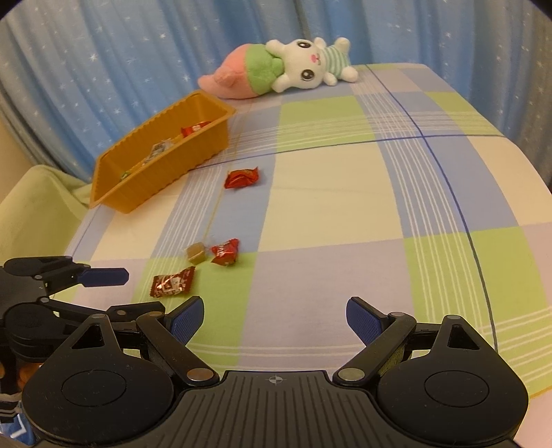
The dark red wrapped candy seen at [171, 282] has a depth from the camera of 9.9 inches.
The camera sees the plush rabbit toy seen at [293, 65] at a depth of 17.8 inches.
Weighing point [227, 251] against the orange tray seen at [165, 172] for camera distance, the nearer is point [227, 251].
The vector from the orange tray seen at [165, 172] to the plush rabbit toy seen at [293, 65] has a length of 13.4 inches.
